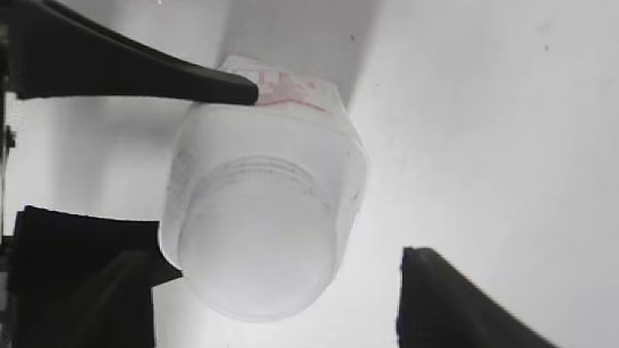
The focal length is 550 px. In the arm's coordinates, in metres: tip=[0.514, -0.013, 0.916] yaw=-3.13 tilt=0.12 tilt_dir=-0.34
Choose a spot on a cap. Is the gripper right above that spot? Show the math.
Cap: at (255, 252)
Spot straight below the gripper: (281, 263)
Error right in the image ~ -0.006 m
Error up in the image ~ 0.003 m
Image right, in the arm's axes = (cos(yaw), sin(yaw)) = (cos(-3.13), sin(-3.13)) = (-1.000, -0.012)
Image up, in the arm's axes = (-sin(yaw), cos(yaw)) = (0.012, -1.000)
Move = error right * image right + error up * image up = -0.006 * (-1.000, -0.012) + 0.003 * (0.012, -1.000) = (0.006, -0.003) m
Goal = tip + move = (0.514, -0.013) + (0.006, -0.003) = (0.520, -0.016) m
Distance to move = sqrt(0.006**2 + (-0.003)**2) = 0.007 m
Lined up (within 0.02 m)? 0.007 < 0.02, so yes
